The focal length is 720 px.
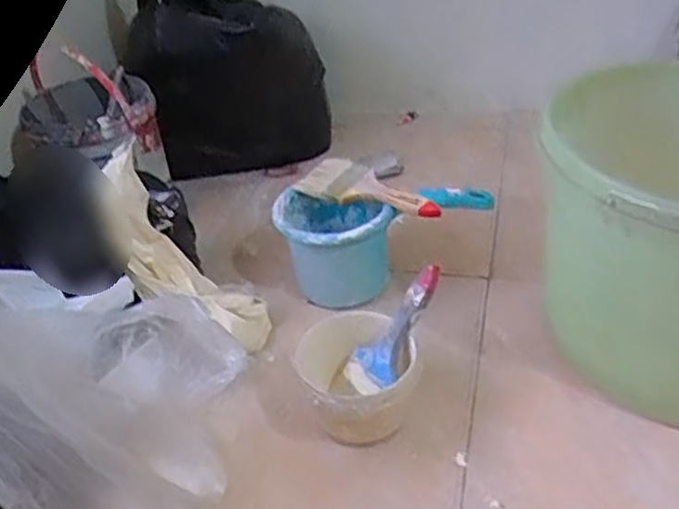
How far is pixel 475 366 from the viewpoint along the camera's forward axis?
79.3 cm

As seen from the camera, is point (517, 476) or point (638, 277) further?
point (517, 476)

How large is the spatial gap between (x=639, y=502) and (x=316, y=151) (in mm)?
759

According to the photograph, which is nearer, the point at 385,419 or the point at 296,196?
the point at 385,419

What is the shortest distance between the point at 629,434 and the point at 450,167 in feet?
1.785

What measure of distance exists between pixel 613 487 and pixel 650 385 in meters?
0.108

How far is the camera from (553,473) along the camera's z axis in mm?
659

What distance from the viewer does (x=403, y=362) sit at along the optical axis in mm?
720

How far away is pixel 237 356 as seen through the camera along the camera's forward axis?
0.578m

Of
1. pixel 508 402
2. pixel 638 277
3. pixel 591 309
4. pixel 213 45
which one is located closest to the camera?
pixel 638 277

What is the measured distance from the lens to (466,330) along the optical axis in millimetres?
843

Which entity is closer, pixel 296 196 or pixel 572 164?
pixel 572 164

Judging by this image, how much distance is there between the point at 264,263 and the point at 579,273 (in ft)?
1.568

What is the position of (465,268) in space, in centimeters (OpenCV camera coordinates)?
(17.6, 2.0, 99.7)

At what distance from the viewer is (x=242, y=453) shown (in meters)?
0.710

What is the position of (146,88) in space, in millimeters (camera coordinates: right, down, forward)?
(-287, -246, 1061)

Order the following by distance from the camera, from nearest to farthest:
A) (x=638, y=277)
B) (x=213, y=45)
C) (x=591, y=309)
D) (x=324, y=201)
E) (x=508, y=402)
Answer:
(x=638, y=277)
(x=591, y=309)
(x=508, y=402)
(x=324, y=201)
(x=213, y=45)

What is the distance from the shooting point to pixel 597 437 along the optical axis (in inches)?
26.90

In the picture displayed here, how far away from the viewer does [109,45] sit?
1.310m

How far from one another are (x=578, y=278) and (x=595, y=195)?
9.4 cm

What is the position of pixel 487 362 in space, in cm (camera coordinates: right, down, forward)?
(16.1, 11.8, 78.2)

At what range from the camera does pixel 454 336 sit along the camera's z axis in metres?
0.828

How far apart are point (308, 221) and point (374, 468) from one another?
35.4 cm
